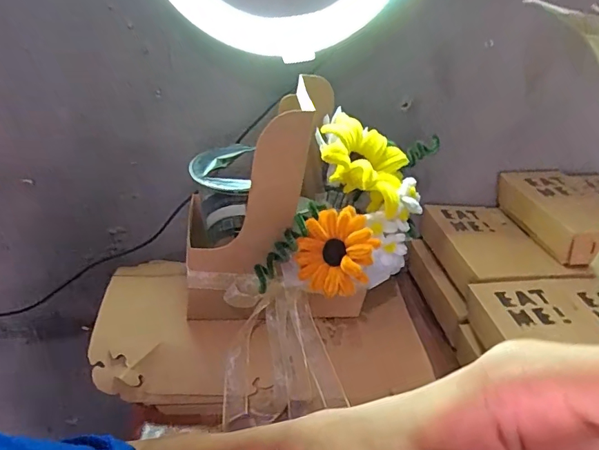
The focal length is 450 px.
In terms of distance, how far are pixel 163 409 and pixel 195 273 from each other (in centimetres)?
12.8

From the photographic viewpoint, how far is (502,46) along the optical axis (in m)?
0.539

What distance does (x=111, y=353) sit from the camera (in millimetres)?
413

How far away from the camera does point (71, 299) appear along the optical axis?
1.856 feet

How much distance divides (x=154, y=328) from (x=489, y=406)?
381mm

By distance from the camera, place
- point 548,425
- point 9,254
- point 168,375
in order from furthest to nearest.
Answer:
point 9,254 > point 168,375 > point 548,425

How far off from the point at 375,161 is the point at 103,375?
1.042 feet

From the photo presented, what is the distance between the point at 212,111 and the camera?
51.0 cm

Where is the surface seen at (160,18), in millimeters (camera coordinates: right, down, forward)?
(-127, -188, 409)

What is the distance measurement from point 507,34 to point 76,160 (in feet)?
1.691

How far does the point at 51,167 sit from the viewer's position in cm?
48.9

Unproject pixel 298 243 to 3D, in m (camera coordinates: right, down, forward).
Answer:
(-0.001, 0.017, 0.397)

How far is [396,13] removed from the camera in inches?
17.98

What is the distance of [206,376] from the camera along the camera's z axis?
41.6cm

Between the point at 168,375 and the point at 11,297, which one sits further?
the point at 11,297

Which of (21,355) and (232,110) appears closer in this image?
(232,110)

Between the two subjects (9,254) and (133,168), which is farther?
(9,254)

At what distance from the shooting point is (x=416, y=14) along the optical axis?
18.62 inches

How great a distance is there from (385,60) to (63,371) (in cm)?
58.6

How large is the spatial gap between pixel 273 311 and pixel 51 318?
0.328 meters

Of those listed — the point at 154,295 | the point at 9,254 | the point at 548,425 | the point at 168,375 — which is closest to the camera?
the point at 548,425

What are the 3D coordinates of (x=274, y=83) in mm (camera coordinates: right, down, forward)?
(-27, -150, 477)

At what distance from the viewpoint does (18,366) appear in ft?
1.991
